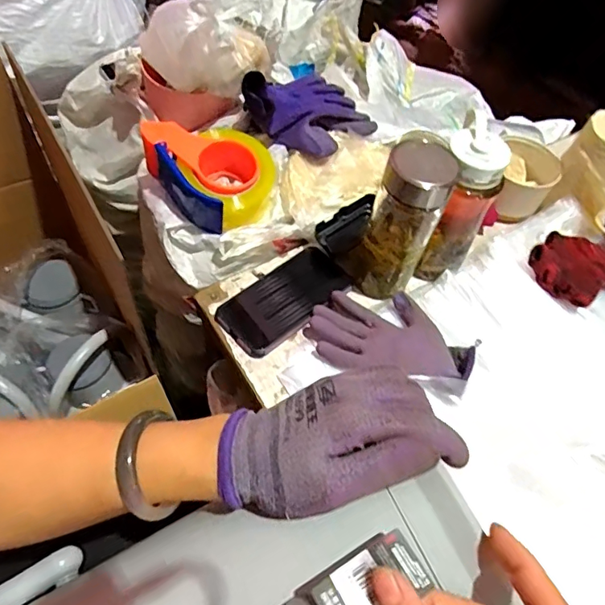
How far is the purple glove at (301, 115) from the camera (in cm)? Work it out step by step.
Edge pixels: (244, 76), (372, 133)
True span ≈ 19.7 cm
Span in the image = √((372 − 244)² + (133 − 76)²) = 140 px
Focal length ≈ 480 px
Depth = focal length × true span / span in the image = 480 × 19.7 / 140 = 67.5 cm
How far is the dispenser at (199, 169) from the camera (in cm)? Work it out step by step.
Edge pixels: (147, 168), (276, 169)
True span ≈ 17.3 cm
Span in the image = √((276 − 147)² + (169 − 168)²) = 129 px
Depth = focal length × true span / span in the image = 480 × 17.3 / 129 = 64.4 cm
